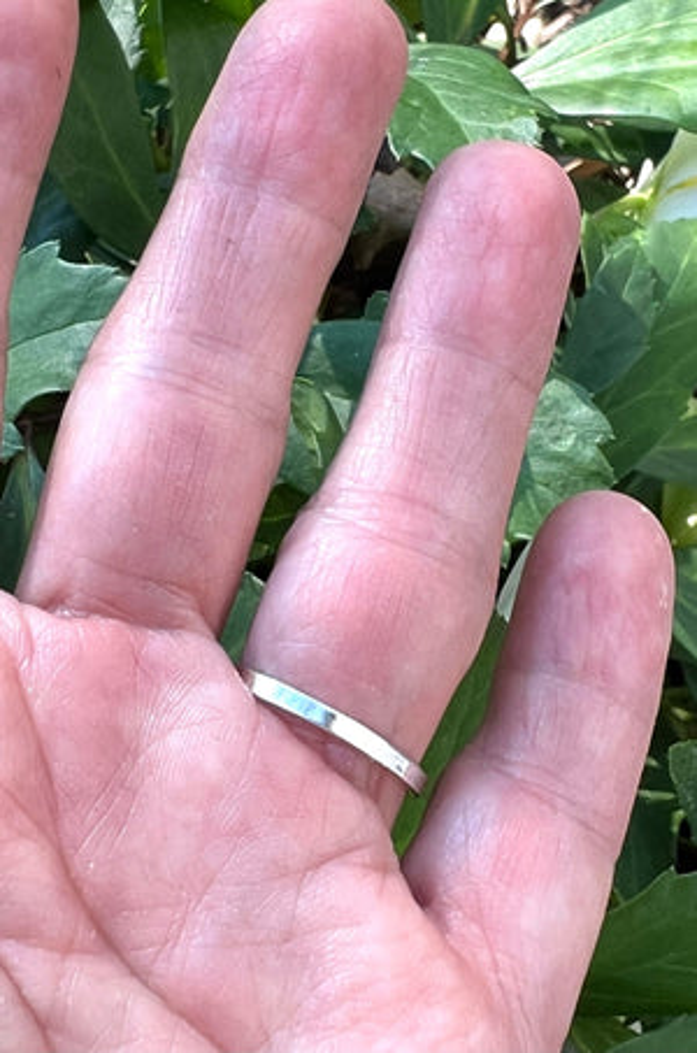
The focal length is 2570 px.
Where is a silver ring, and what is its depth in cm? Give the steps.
Pixel: (335, 726)
Endpoints: (240, 670), (426, 779)
Apparent size = sqrt((426 - 240)^2 + (779 - 670)^2) = 216 px
Physical size: about 2.2 cm
Distance = focal length * physical size / apparent size = 2570 * 2.2 / 216 = 26.2 cm
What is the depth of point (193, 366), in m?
0.27
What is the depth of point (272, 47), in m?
0.27
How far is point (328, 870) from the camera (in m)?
0.26
